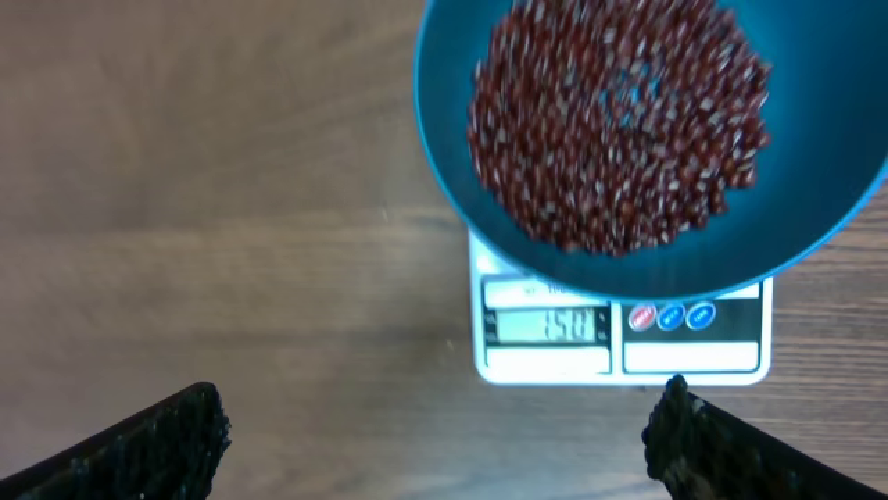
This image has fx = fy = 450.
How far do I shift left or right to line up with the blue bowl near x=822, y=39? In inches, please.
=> 5.8 inches to the right
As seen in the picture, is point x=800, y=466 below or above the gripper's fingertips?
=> below
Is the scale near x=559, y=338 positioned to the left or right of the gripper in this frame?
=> right
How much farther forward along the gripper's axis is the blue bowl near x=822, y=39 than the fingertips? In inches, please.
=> 4.8 inches
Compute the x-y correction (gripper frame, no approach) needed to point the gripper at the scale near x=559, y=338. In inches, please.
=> 2.5 inches to the right, then 3.1 inches down
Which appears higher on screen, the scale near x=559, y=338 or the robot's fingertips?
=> the scale near x=559, y=338
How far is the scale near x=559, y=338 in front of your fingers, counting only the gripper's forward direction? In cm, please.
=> 13.0 centimetres
